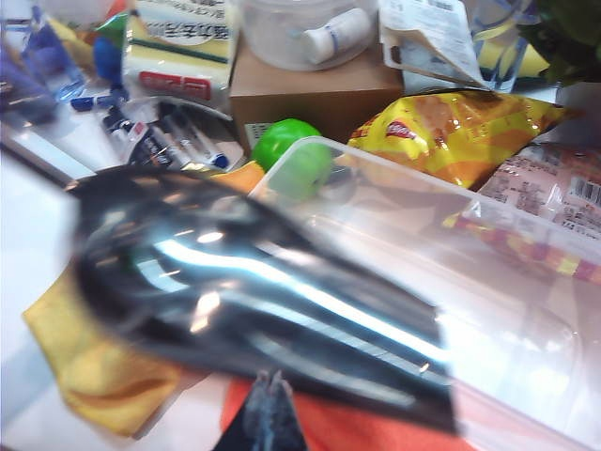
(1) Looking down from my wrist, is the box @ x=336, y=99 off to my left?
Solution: no
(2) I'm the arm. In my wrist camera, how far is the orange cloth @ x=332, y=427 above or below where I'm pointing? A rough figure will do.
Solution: Nudge it 8 in down.
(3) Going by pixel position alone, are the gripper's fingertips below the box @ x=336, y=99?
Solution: Yes.
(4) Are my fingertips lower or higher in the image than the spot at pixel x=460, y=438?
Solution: In the image, the fingertips appear higher than the spot at pixel x=460, y=438.
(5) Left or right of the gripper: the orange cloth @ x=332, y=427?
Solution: Right, no doubt.
